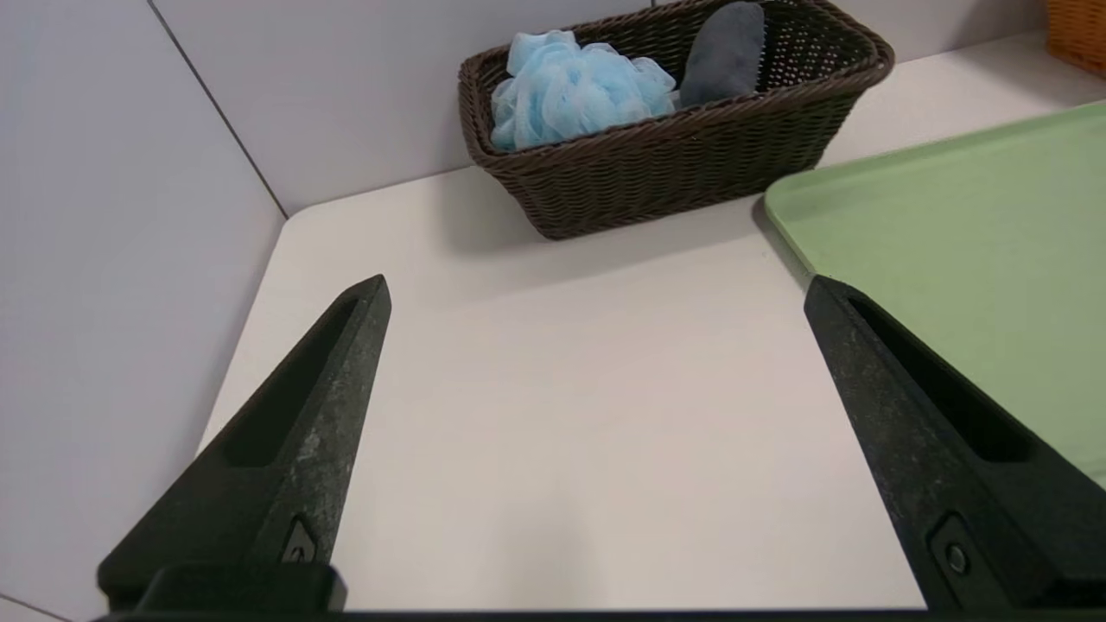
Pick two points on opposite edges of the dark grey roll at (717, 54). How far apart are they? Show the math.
Actual span ≈ 5.6 cm
Opposite edges: (690, 49), (760, 63)
Span in pixels = sqrt((760 - 690)^2 + (63 - 49)^2) = 71 px
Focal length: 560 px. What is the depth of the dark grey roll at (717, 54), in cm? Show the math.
Depth = focal length * actual span / span in pixels = 560 * 5.6 / 71 = 44.2 cm
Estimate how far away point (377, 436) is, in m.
0.352
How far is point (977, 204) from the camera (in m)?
0.380
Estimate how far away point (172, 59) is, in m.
0.455
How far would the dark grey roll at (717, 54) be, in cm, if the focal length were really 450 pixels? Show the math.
Depth = focal length * actual span / span in pixels = 450 * 5.6 / 71 = 35.5 cm
